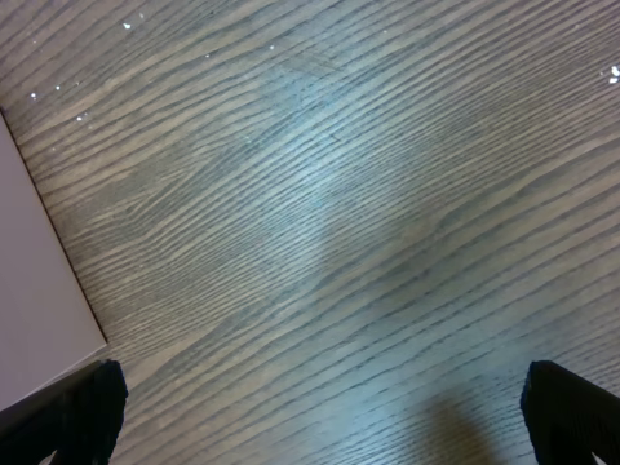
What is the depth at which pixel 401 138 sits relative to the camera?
0.780 ft

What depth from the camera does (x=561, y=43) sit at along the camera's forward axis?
219mm

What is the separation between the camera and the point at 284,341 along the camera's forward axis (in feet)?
0.867

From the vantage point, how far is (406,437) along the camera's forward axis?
10.30 inches

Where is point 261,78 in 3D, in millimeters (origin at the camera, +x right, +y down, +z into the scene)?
(-28, -90, 244)

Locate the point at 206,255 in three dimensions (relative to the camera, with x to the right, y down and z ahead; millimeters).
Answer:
(-65, 14, 264)

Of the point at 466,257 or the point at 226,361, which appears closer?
the point at 466,257

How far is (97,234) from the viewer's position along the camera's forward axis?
0.893 ft

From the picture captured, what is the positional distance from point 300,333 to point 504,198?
14.5cm

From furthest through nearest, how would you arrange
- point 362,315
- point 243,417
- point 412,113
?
1. point 243,417
2. point 362,315
3. point 412,113

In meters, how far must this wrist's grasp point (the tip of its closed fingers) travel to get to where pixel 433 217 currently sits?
0.168

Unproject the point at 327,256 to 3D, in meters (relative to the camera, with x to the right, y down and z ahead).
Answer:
(0.011, 0.014, 0.253)

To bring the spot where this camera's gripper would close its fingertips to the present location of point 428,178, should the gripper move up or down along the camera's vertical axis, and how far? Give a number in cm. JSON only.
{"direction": "up", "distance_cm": 6.5}

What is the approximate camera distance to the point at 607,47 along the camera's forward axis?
0.216 m

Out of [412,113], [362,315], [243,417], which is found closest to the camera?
[412,113]

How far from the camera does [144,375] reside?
0.281 meters

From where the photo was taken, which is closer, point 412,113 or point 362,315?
point 412,113

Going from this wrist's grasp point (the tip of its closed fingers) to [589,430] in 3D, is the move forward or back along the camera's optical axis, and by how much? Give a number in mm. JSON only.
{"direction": "back", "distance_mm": 25}

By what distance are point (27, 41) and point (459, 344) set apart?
324 millimetres

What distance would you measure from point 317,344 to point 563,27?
0.740 ft

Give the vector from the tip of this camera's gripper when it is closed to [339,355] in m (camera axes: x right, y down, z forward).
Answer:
(0.017, 0.042, 0.166)

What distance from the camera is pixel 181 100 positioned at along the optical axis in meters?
0.253

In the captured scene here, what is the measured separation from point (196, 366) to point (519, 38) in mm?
274

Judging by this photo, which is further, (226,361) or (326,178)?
(226,361)

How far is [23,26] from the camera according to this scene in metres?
0.260

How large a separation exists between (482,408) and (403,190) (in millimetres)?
142

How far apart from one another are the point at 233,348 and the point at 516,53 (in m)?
0.240
